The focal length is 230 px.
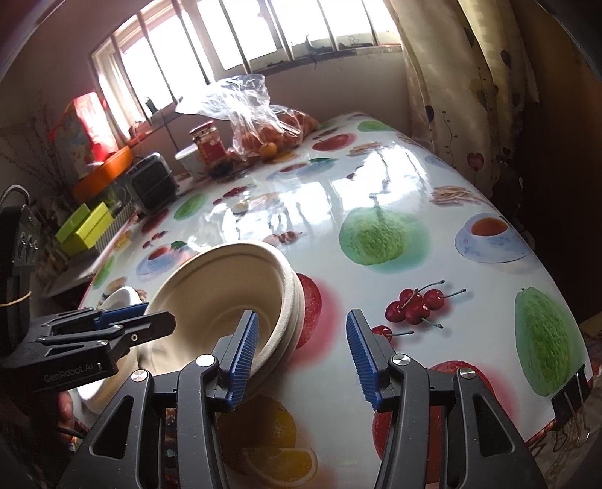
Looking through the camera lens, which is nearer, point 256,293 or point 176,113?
point 256,293

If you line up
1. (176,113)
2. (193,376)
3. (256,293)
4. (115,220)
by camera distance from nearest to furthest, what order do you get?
(193,376), (256,293), (115,220), (176,113)

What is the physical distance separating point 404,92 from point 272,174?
0.56 meters

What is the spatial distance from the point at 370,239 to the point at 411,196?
3.40 inches

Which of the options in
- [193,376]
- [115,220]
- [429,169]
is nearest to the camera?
[193,376]

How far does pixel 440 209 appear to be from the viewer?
215mm

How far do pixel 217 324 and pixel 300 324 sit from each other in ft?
0.29

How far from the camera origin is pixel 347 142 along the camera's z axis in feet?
1.38

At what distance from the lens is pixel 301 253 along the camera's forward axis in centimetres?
24.0

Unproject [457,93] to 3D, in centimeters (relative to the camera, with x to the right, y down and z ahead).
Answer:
(33.3, -34.6, 31.4)

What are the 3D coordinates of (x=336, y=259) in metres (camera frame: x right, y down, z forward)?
(0.034, 0.004, 0.220)

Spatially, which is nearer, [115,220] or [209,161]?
[209,161]

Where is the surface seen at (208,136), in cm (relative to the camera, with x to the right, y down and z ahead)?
(-20.7, -26.8, 44.3)

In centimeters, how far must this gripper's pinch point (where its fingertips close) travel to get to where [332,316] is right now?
5.6

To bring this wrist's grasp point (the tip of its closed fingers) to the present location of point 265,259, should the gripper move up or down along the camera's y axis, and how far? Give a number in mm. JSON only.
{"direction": "up", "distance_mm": 34}

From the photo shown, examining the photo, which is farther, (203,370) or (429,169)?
(429,169)

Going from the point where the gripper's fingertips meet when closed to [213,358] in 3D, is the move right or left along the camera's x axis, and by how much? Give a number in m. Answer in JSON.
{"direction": "left", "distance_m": 0.034}

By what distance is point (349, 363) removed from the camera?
14.7 centimetres

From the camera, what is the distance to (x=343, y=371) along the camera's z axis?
14.4 cm

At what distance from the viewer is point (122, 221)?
58.9 centimetres

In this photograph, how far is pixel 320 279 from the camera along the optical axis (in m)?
0.21

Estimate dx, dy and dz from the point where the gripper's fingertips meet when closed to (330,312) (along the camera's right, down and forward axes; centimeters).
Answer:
(2.3, 0.9, 5.2)

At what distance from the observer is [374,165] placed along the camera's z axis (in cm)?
32.4

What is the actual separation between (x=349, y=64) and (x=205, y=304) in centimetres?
74.6

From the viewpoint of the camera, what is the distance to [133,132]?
64.4cm

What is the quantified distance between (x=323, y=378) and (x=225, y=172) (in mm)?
503
